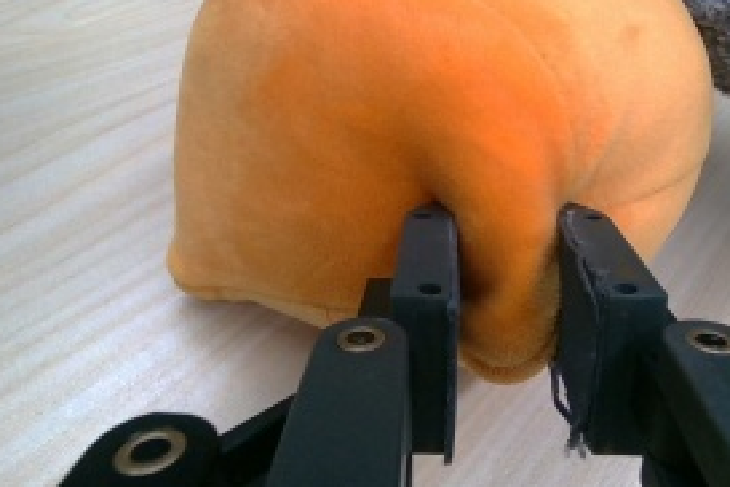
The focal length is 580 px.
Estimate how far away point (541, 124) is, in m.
0.09
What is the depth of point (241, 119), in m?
0.10
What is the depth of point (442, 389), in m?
0.08
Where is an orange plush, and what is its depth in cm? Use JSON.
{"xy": [445, 52], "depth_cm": 8.6}
